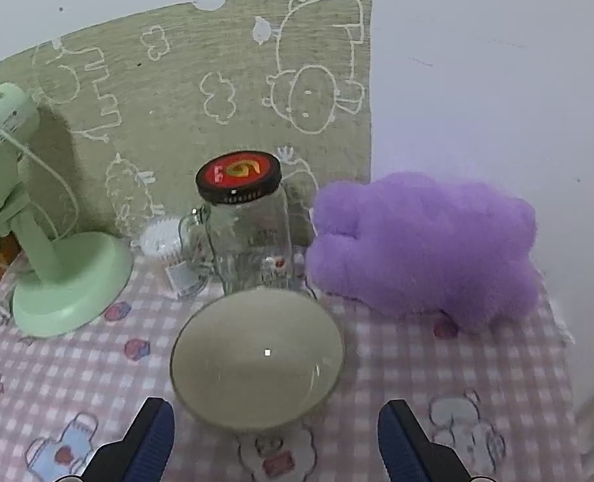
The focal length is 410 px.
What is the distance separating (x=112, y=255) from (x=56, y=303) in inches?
3.58

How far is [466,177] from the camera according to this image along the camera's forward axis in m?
0.385

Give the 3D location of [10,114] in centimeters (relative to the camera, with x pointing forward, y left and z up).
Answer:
(32.0, 28.2, 14.1)

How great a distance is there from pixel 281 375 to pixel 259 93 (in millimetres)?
258

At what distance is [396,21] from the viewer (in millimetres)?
305

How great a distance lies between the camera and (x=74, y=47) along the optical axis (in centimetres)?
35.1

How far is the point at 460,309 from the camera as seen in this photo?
1.130ft

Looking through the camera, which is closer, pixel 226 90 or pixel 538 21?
pixel 538 21

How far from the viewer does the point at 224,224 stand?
0.329m

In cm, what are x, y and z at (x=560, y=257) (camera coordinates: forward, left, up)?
(41.4, -31.8, -0.8)

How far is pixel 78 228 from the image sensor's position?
1.707 feet

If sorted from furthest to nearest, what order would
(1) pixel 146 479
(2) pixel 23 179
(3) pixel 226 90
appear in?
(2) pixel 23 179, (3) pixel 226 90, (1) pixel 146 479

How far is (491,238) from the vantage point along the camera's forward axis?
0.328m

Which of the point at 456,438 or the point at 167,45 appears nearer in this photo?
the point at 456,438

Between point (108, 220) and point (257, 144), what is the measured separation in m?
0.244

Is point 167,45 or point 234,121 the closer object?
point 167,45

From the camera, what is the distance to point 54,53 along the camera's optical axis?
355 mm

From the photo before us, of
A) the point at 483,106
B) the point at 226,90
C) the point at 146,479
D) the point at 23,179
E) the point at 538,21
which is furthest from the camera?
the point at 23,179

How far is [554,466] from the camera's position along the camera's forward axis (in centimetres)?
24.1

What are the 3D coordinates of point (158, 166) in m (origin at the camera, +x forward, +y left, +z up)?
(0.441, 0.157, 0.089)

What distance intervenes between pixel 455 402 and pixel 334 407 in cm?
10.4

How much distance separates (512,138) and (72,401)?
1.624 ft

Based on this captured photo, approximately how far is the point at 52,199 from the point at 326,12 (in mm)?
430
